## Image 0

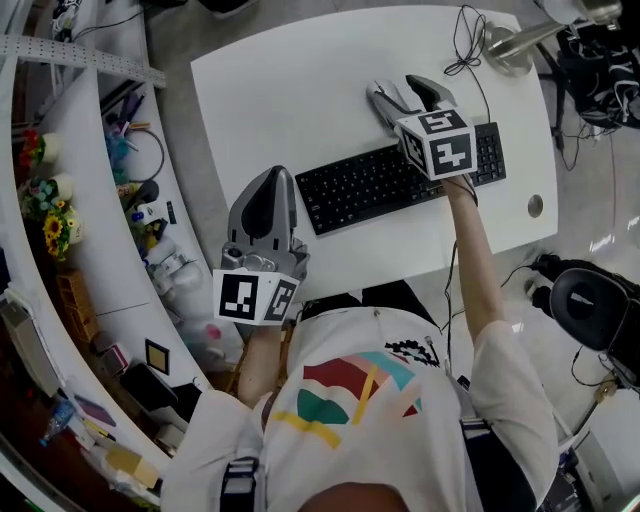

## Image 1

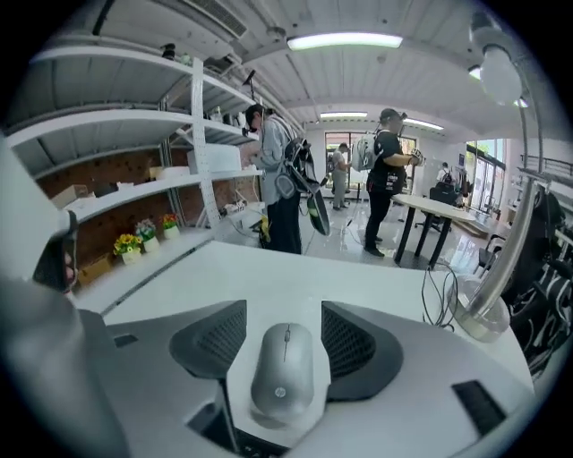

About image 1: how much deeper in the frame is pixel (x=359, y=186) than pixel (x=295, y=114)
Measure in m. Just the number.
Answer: 1.03
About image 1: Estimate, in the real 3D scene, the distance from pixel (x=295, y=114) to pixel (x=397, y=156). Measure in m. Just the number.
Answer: 3.54
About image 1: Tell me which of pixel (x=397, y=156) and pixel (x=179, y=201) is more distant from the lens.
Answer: pixel (x=179, y=201)
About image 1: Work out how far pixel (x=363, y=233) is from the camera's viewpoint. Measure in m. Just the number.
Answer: 2.17
